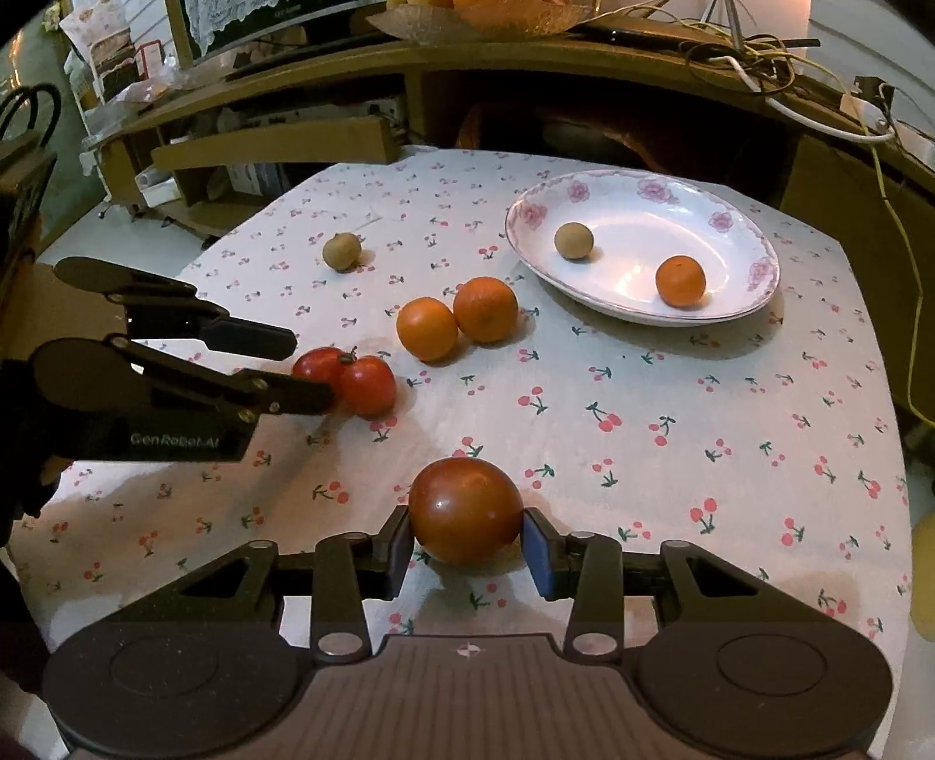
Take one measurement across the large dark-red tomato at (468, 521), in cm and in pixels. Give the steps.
Physical size ~ 3.4 cm
Endpoints: (453, 457), (479, 563)
Size in pixels = sqrt((479 - 453)**2 + (563 - 457)**2) = 109 px
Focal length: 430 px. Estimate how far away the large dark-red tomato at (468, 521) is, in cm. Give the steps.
Depth = focal length * physical size / size in pixels = 430 * 3.4 / 109 = 13.4 cm
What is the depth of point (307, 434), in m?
0.208
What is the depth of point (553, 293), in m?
0.248
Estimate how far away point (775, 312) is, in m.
0.227
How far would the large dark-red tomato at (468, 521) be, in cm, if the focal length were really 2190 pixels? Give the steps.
Depth = focal length * physical size / size in pixels = 2190 * 3.4 / 109 = 68.3 cm
